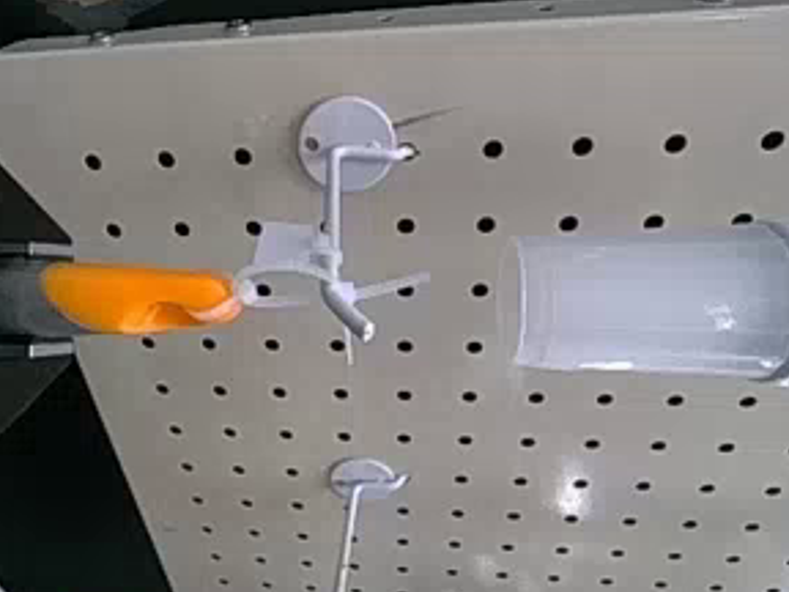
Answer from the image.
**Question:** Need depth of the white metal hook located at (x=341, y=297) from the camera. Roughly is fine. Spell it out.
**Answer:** thirteen centimetres

